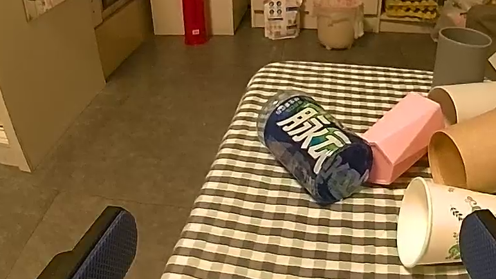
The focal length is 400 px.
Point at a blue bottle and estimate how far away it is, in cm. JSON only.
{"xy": [330, 162], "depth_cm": 33.0}
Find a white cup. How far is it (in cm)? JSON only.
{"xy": [434, 209], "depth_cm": 26.7}
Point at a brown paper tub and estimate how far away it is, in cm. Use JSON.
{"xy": [488, 153], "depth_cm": 32.1}
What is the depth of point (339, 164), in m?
0.337
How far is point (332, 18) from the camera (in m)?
1.880
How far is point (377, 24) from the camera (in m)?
2.143
